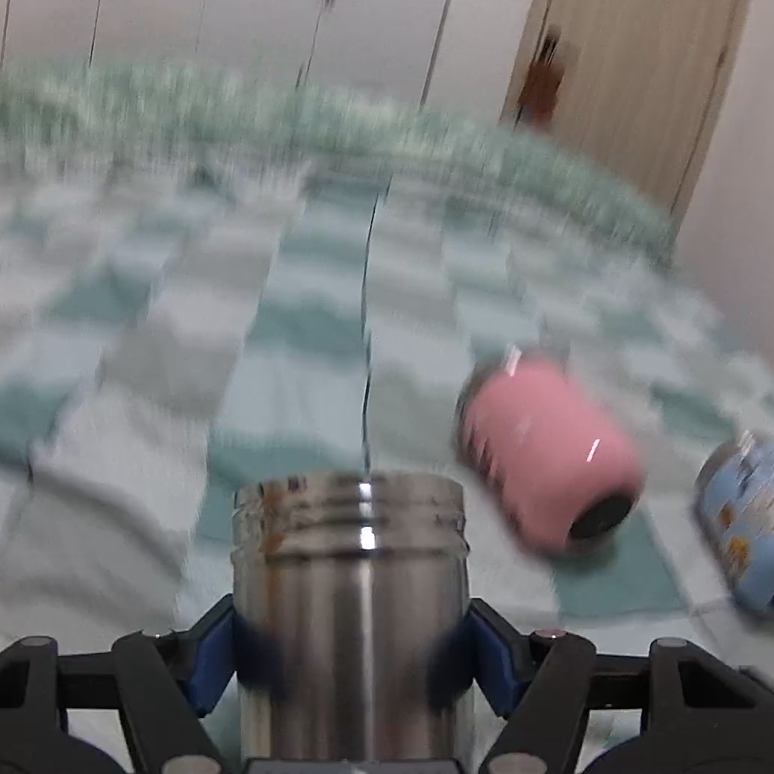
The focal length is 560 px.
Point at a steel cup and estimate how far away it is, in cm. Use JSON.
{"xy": [350, 607], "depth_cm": 10.9}
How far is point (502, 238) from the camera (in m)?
0.806
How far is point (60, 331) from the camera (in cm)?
38.9
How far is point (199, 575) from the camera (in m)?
0.242
